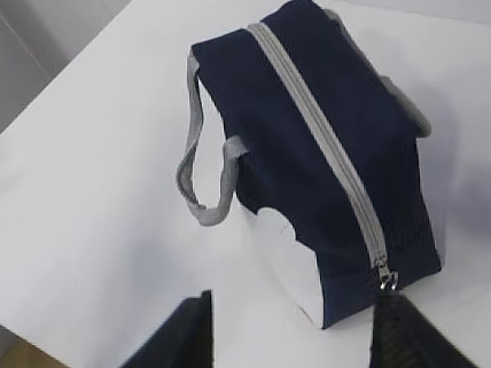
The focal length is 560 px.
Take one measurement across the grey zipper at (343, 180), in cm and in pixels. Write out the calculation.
True size ≈ 24.2 cm
Edge pixels: (262, 23), (396, 280)
Size in the image = √((396 - 262)² + (280 - 23)²) = 290 px
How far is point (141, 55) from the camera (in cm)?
86.0
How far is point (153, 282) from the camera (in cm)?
61.1
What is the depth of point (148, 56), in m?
0.855
